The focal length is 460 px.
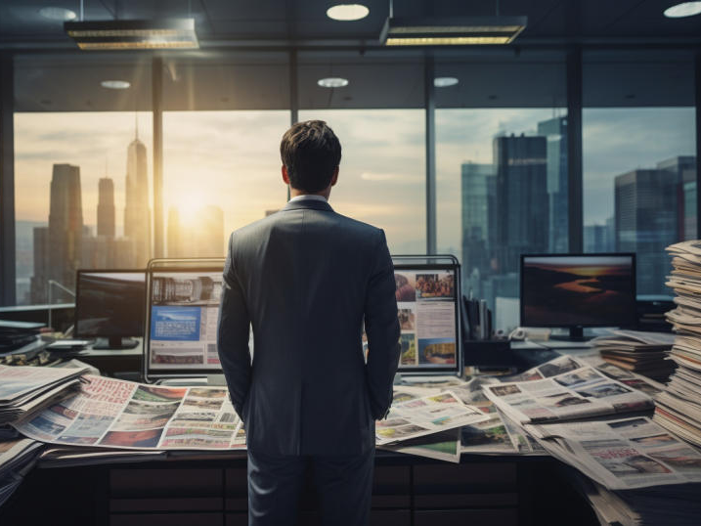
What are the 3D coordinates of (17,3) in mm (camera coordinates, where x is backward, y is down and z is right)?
(-3216, -1931, -2479)

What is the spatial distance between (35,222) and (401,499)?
419 cm

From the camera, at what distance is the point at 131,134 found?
4.18 m

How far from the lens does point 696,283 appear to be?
135cm

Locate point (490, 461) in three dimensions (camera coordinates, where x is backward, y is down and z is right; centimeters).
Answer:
(-128, 53, 37)

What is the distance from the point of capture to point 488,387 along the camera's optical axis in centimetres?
173

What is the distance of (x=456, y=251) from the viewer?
178 inches

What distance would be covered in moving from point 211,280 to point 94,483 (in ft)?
2.43

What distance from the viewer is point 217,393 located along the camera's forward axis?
156cm

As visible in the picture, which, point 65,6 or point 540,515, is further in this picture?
point 65,6

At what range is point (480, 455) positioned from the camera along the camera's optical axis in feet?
4.18

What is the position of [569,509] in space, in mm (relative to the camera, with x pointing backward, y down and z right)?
(-1659, 847, 744)

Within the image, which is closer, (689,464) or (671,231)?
(689,464)

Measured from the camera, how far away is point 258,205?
4.34 m

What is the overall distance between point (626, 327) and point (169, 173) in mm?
3740

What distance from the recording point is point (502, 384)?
1.76 metres

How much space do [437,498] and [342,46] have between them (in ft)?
12.7

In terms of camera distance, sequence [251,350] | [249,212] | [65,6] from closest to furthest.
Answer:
[251,350] < [65,6] < [249,212]

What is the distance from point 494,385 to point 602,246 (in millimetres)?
3398

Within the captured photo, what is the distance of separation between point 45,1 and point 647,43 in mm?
5053

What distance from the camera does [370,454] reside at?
1115 millimetres

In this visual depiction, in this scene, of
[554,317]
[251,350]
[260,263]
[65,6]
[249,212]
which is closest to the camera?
[260,263]
